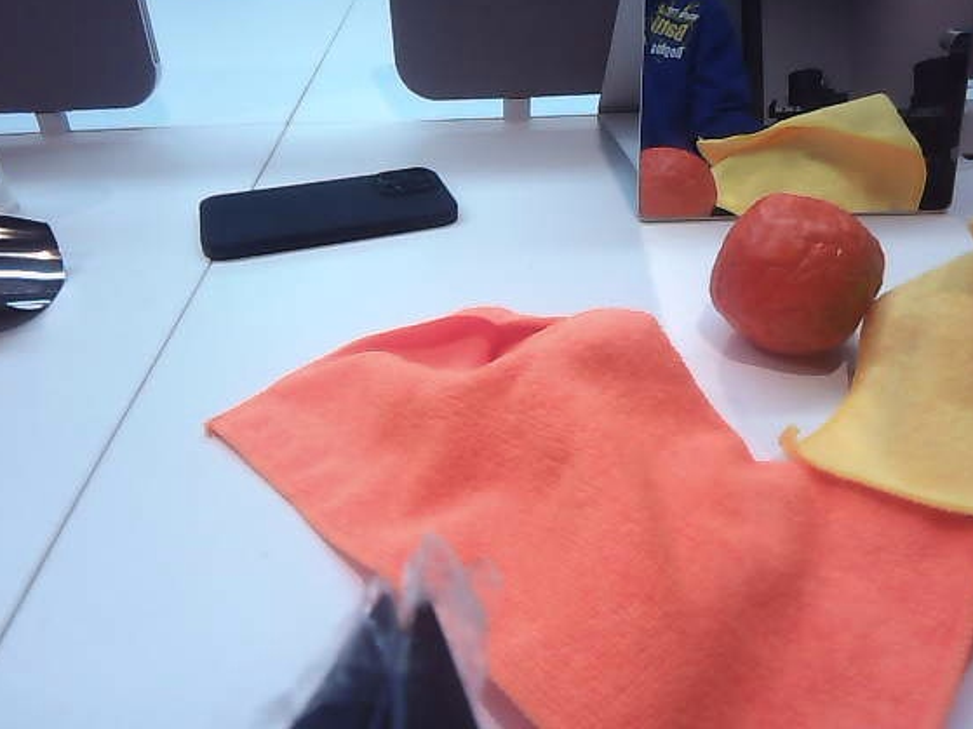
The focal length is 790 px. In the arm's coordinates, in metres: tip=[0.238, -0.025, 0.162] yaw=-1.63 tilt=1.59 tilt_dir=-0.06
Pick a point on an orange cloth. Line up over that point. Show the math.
Orange cloth: pixel (636, 503)
Spot straight below the gripper: below the picture
Offset right in the picture ≈ 0.051 m
Offset up in the picture ≈ 0.121 m
Picture right, in the arm's axes = (cos(yaw), sin(yaw)) = (cos(-1.63), sin(-1.63)) = (-0.059, -0.998)
Picture up, in the arm's axes = (-sin(yaw), cos(yaw)) = (0.998, -0.059)
Move = offset right × picture right + offset up × picture up = 0.051 × (-0.059, -0.998) + 0.121 × (0.998, -0.059) = (0.118, -0.058) m
Goal = tip + move = (0.238, -0.025) + (0.118, -0.058) = (0.356, -0.083) m
Distance to move = √(0.118² + (-0.058)²) = 0.131 m
Lined up already (within 0.02 m)? 0.131 ≥ 0.02, so no
